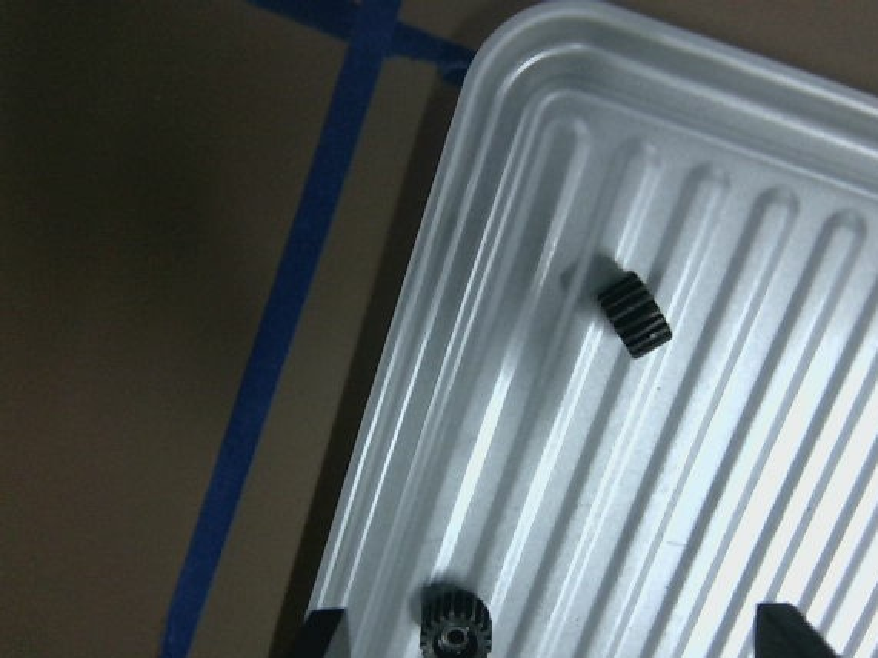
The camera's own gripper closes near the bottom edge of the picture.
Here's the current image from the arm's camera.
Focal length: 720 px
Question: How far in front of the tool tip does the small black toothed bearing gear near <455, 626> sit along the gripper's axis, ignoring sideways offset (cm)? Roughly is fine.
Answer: 5 centimeters

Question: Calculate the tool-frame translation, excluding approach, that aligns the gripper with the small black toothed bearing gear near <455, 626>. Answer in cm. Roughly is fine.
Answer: left: 2 centimeters, then down: 3 centimeters

